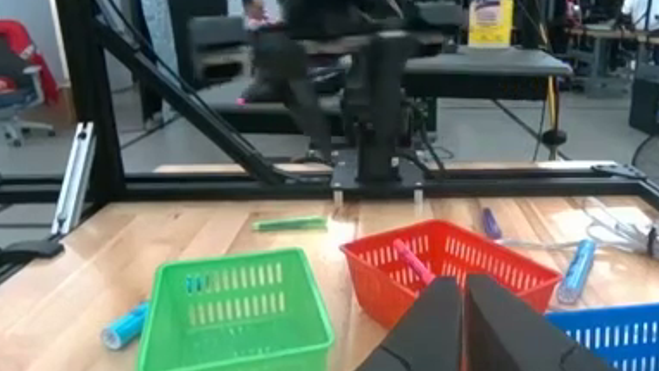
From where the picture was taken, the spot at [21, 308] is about 52 cm away.
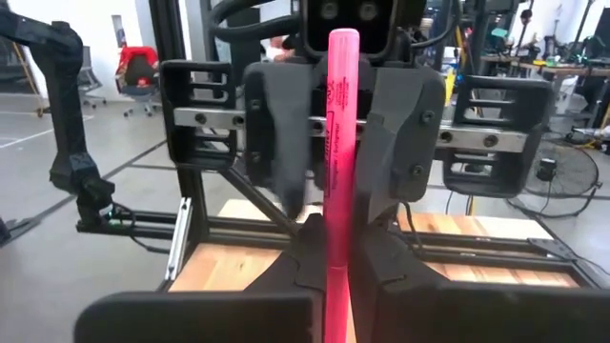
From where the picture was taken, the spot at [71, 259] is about 182 cm away.
